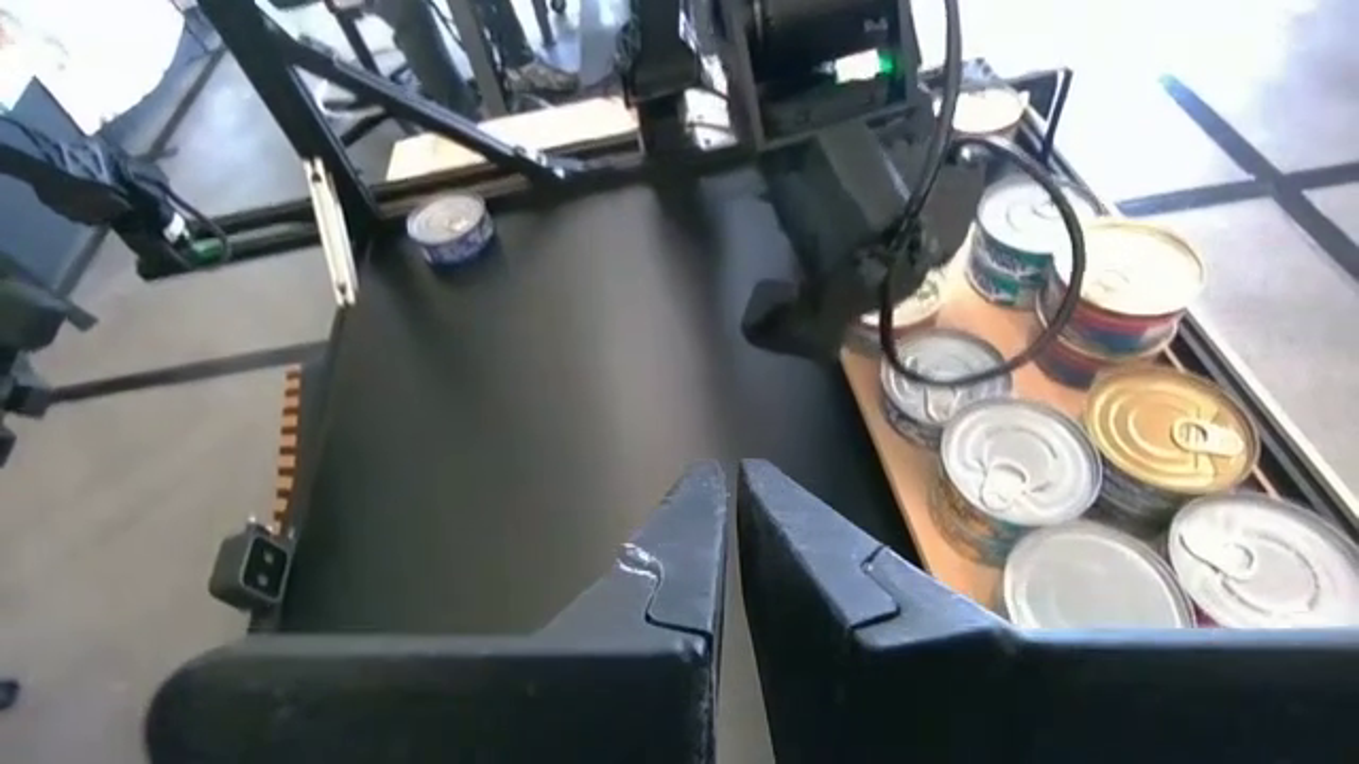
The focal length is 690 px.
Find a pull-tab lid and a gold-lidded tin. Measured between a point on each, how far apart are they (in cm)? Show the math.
Pull-tab lid: at (1016, 453), depth ≈ 39.6 cm
Gold-lidded tin: at (1168, 425), depth ≈ 39.1 cm
Offset across the image ≈ 8.7 cm
Depth offset = 39.6 - 39.1 = 0.5 cm
Distance = sqrt(offset across the image^2 + depth offset^2) = sqrt(8.7^2 + 0.5^2) = 8.7 cm
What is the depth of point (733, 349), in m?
0.611
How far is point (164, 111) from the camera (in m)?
2.904
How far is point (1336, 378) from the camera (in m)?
1.369
